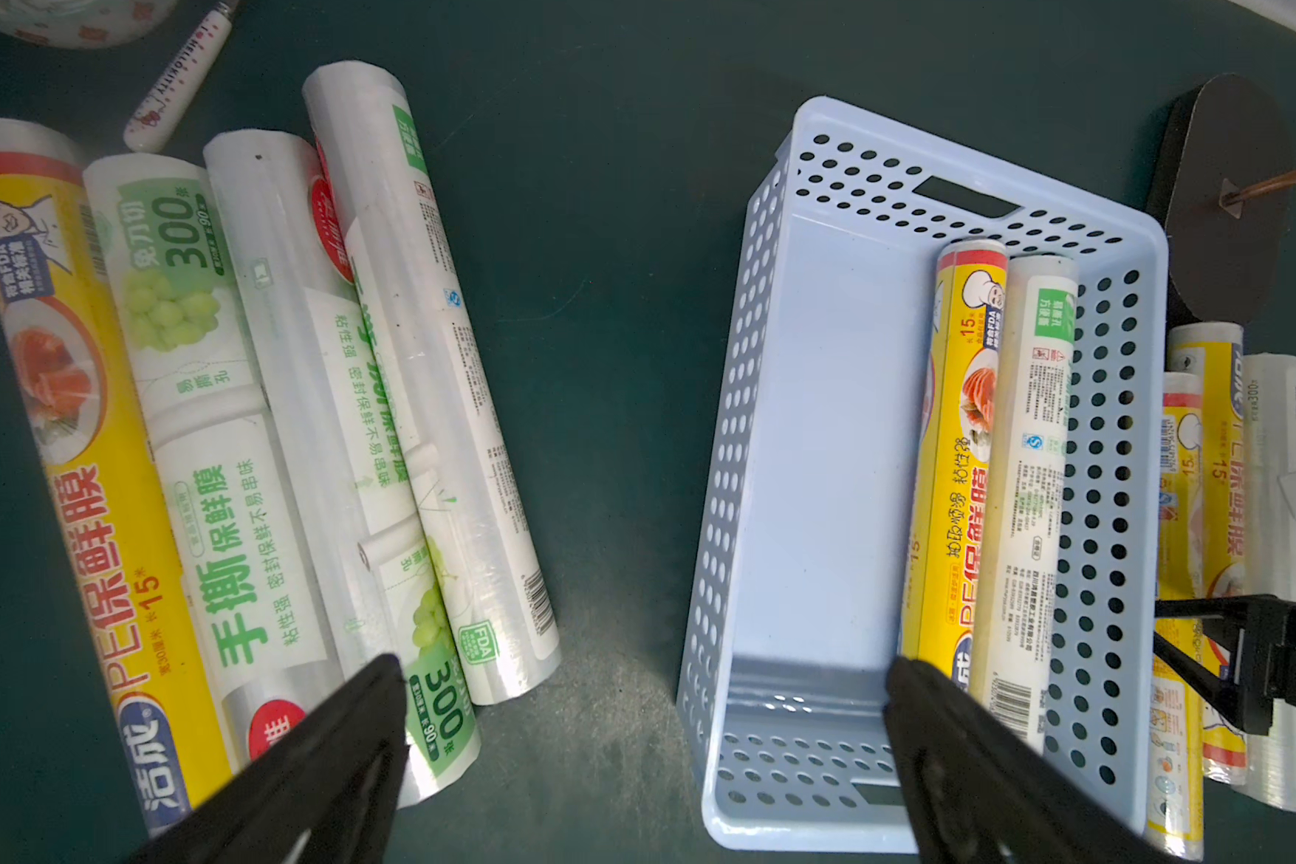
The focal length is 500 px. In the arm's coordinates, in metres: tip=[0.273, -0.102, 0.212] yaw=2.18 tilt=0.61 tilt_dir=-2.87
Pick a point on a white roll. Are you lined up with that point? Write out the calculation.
White roll: at (447, 422)
Going straight down, the gripper lands at: (579, 541)
Offset right in the picture ~ -0.066 m
Offset up in the picture ~ 0.061 m
Picture right, in the arm's axes = (cos(yaw), sin(yaw)) = (cos(2.18), sin(2.18)) = (-0.572, 0.820)
Picture up, in the arm's axes = (-sin(yaw), cos(yaw)) = (-0.820, -0.572)
Move = offset right * picture right + offset up * picture up = -0.066 * (-0.572, 0.820) + 0.061 * (-0.820, -0.572) = (-0.012, -0.089) m
Target = tip + move = (0.273, -0.102) + (-0.012, -0.089) = (0.261, -0.191) m
Distance to move = sqrt((-0.012)**2 + (-0.089)**2) = 0.090 m
Lined up (within 0.02 m)? 0.090 >= 0.02, so no
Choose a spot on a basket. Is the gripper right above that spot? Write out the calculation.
Basket: at (875, 191)
Going straight down, the gripper lands at: (579, 541)
Offset right in the picture ~ 0.173 m
Offset up in the picture ~ 0.196 m
Picture right, in the arm's axes = (cos(yaw), sin(yaw)) = (cos(2.18), sin(2.18)) = (-0.572, 0.820)
Picture up, in the arm's axes = (-sin(yaw), cos(yaw)) = (-0.820, -0.572)
Move = offset right * picture right + offset up * picture up = 0.173 * (-0.572, 0.820) + 0.196 * (-0.820, -0.572) = (-0.260, 0.030) m
Target = tip + move = (0.273, -0.102) + (-0.260, 0.030) = (0.013, -0.072) m
Distance to move = sqrt((-0.260)**2 + 0.030**2) = 0.262 m
Lined up (within 0.02 m)? 0.262 >= 0.02, so no
